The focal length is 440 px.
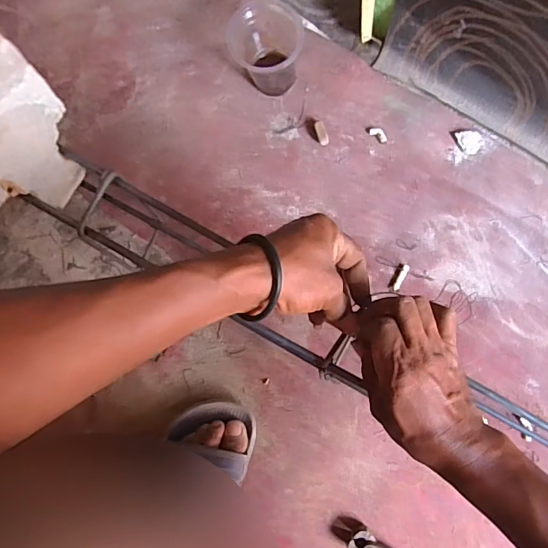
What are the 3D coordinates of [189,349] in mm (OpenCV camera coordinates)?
(-104, 100, 577)

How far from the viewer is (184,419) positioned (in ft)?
1.761

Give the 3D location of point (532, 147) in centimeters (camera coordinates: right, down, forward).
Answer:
(35.0, -16.8, 58.9)

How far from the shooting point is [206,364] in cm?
57.2

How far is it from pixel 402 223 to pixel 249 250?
0.342 meters

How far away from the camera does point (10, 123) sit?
388mm

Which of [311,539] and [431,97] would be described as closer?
[311,539]

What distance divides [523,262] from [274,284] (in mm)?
418

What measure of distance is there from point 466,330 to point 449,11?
1.215 feet

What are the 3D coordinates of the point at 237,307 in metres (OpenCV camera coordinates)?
(-0.022, 0.024, 0.297)

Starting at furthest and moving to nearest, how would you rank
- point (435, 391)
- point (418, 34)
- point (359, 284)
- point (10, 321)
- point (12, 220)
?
point (12, 220), point (418, 34), point (359, 284), point (435, 391), point (10, 321)

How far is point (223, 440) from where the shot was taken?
517 mm

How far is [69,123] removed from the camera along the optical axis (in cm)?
65.5

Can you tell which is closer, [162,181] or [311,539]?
[311,539]

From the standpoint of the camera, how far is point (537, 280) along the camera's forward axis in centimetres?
54.9

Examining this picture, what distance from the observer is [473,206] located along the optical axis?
0.579 m

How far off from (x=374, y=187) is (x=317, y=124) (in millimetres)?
109

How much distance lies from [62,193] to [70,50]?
13.00 inches

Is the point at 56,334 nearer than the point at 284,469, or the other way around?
the point at 56,334

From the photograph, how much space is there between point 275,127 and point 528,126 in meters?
0.333

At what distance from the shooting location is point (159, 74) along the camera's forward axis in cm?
67.2

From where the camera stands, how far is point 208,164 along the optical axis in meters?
0.636

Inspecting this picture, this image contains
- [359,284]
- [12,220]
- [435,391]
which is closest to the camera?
[435,391]
